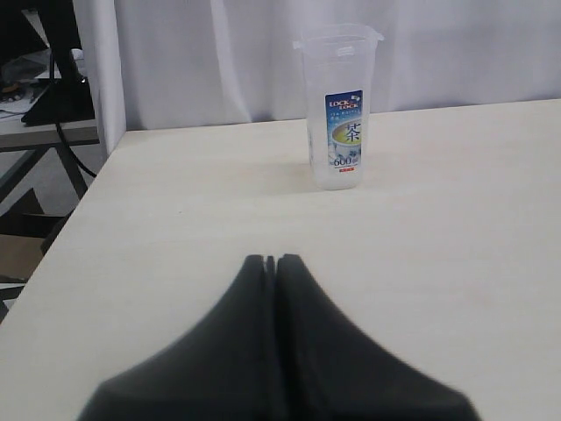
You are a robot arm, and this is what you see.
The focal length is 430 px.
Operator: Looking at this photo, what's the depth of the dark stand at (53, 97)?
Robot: 32.5 inches
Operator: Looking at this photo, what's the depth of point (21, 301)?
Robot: 15.3 inches
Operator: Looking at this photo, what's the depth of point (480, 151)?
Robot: 21.7 inches
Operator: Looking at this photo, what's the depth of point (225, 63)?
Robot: 24.5 inches
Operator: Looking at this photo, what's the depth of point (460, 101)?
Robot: 26.6 inches
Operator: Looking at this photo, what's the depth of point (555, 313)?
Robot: 13.1 inches
